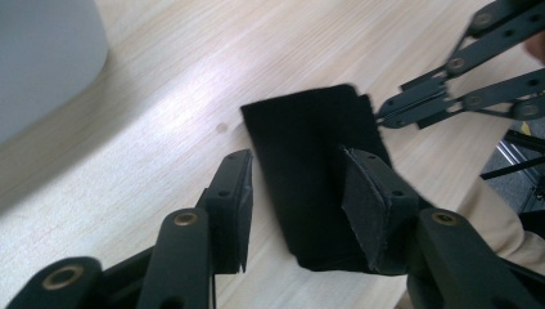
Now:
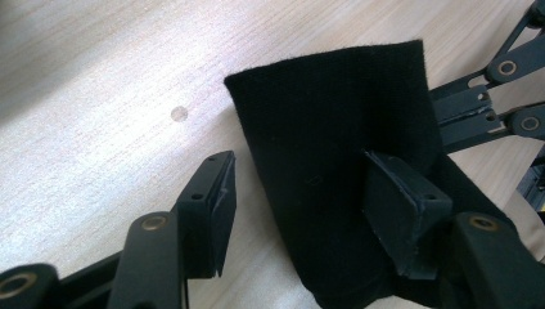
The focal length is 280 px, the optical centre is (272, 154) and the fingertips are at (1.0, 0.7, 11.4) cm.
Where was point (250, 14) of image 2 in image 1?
[267, 57]
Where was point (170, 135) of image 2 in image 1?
[216, 143]
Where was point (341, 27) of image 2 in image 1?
[332, 64]
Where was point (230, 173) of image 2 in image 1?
[250, 171]
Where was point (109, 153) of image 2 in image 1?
[177, 155]
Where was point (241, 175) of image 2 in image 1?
[255, 174]
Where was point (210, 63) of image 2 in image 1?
[241, 92]
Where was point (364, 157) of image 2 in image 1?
[344, 155]
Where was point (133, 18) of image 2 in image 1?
[189, 64]
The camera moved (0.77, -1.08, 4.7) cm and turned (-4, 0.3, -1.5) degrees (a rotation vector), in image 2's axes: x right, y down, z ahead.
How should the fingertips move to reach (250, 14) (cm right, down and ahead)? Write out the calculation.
In image 1: (267, 57)
Lens distortion: small
Corrected for the turn = (267, 57) rotated by (4, -0.3, 1.5) degrees = (268, 34)
Disparity in y = 34 - 14 = 20 px
Pixels from centre = 34 - 154 = -120 px
Depth = (focal length * move down - pixels from centre * move ahead) / disparity = (280 * (-1.08) - (-120) * 4.7) / 20 = (-302.4 - (-564)) / 20 = 261.6 / 20 = 13.1 cm
Right of the camera = (x - centre x) * depth / focal length = (250 - 272) * 13.1 / 280 = -1.0 cm
Down from the camera = (y - centre y) * depth / focal length = (14 - 154) * 13.1 / 280 = -6.5 cm
From the fingertips = (right, down, depth) - fingertips = (-1.0, -6.5, 13.1) - (1.0, 0.7, 11.4) = (-2.0, -7.2, 1.7) cm
Between the fingers? no
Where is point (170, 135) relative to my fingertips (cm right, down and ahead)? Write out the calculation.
In image 1: (216, 143)
Lens distortion: small
Corrected for the turn = (216, 143) rotated by (4, -0.3, 1.5) degrees = (215, 122)
Disparity in x = 215 - 170 = 45 px
Pixels from centre = 215 - 272 = -57 px
Depth = (focal length * move right - pixels from centre * move ahead) / disparity = (280 * 0.77 - (-57) * 4.7) / 45 = (215.6 - (-267.9)) / 45 = 483.5 / 45 = 10.7 cm
Right of the camera = (x - centre x) * depth / focal length = (170 - 272) * 10.7 / 280 = -3.9 cm
Down from the camera = (y - centre y) * depth / focal length = (135 - 154) * 10.7 / 280 = -0.7 cm
From the fingertips = (right, down, depth) - fingertips = (-3.9, -0.7, 10.7) - (1.0, 0.7, 11.4) = (-4.9, -1.4, -0.7) cm
Between the fingers? maybe
